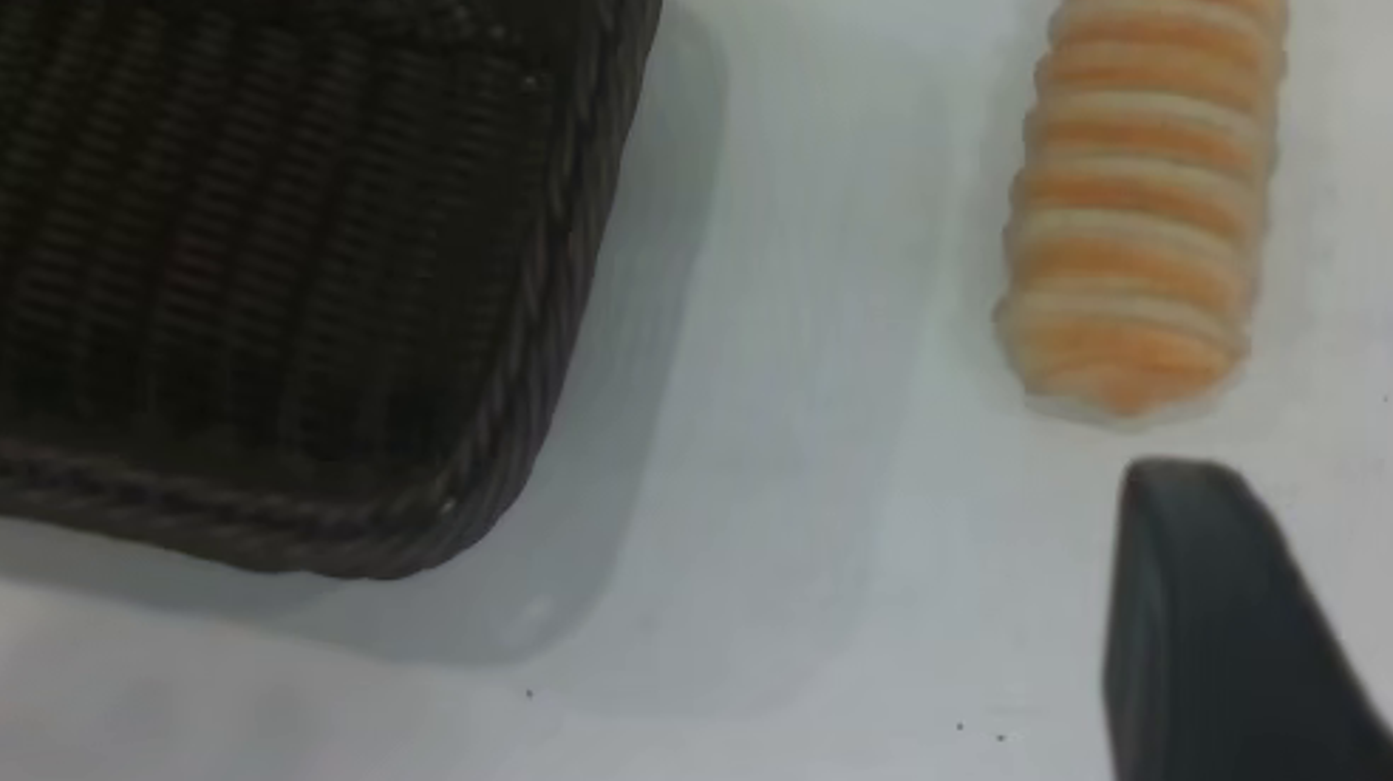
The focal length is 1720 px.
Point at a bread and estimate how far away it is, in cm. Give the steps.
Position in the image: (1153, 157)
Edges: (1025, 144), (1269, 177)
Span in pixels = sqrt((1269 - 1025)^2 + (177 - 144)^2) = 246 px
True span ≈ 6.2 cm
Depth = focal length * true span / span in pixels = 1720 * 6.2 / 246 = 43.3 cm
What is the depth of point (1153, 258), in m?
0.424
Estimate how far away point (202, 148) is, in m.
0.497
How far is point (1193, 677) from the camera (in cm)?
9.6
